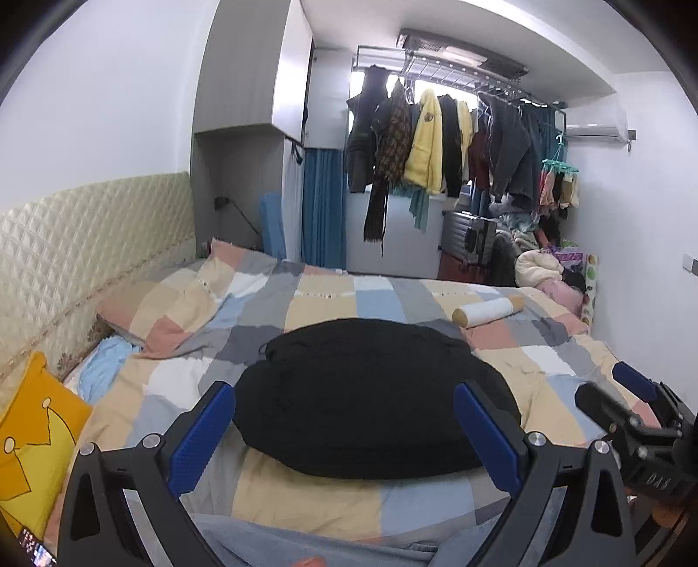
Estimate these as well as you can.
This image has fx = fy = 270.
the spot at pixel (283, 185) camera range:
1.6m
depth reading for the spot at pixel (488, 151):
1.5m
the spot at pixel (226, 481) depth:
0.3m
